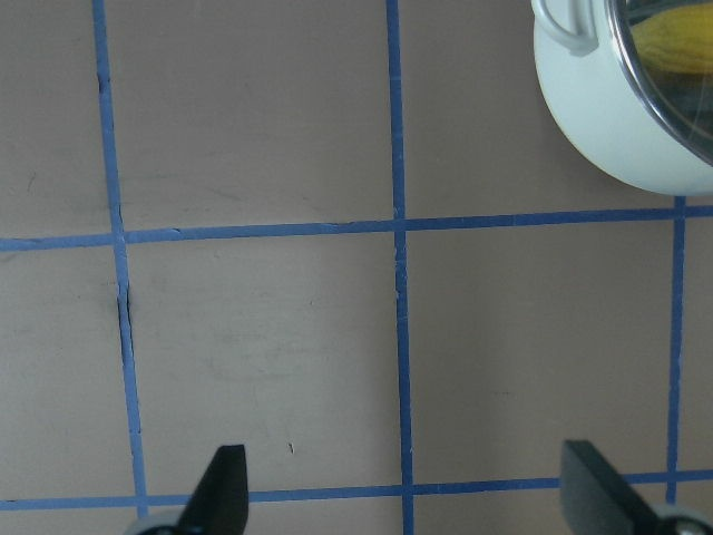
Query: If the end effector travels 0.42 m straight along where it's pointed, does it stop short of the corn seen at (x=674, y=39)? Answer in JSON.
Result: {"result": false}
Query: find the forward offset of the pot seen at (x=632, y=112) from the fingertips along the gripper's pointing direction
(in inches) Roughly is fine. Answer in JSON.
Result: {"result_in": 7}
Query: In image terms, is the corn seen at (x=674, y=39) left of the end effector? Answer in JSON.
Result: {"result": false}
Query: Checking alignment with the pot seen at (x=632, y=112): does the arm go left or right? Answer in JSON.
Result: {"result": "right"}
